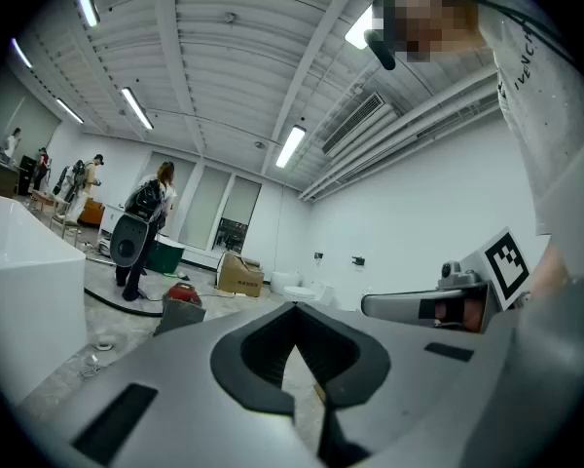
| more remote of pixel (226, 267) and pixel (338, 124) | pixel (226, 267) |
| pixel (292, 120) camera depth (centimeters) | 199 |
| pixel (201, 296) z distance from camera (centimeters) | 183 |
